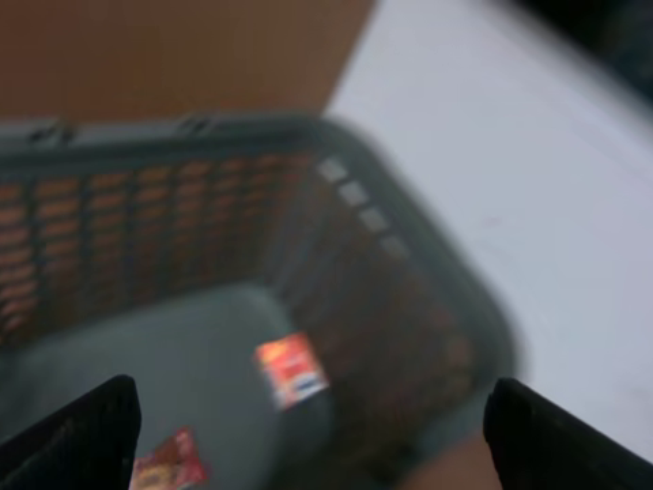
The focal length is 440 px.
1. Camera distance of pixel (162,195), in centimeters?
Around 39 cm
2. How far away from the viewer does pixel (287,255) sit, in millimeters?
Around 529 mm
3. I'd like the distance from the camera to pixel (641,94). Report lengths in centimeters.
Around 51 cm
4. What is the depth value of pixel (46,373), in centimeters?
Around 42 cm
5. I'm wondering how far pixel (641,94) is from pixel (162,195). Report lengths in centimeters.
Around 54 cm
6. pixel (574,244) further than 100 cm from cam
No
